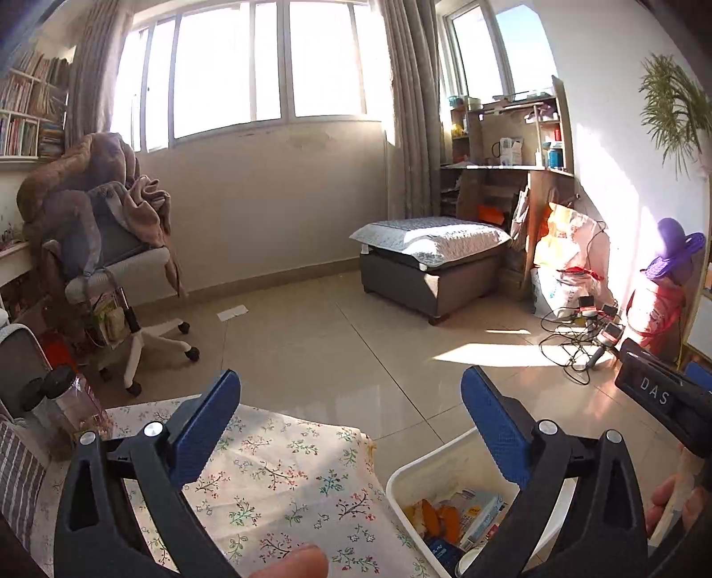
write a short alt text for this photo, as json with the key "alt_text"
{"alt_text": "a sunlit room seen past black and blue gripper jaws, with a floral cloth, a white bin, an office chair and a cushioned bench"}
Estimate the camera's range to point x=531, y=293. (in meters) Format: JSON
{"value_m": 1.2}
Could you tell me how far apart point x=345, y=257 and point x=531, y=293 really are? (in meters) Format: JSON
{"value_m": 1.2}
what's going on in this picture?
a gripper is held over a floral cloth and a white bin of odds and ends in a bright, lived-in room with big windows, a draped office chair and shelves.
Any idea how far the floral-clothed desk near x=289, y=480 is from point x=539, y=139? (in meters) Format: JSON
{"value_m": 1.8}
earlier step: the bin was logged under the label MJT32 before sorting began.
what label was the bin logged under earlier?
it was MJT32
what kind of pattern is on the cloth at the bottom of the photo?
it has small sprigs of flowers and leaves in red and green on a pale background.
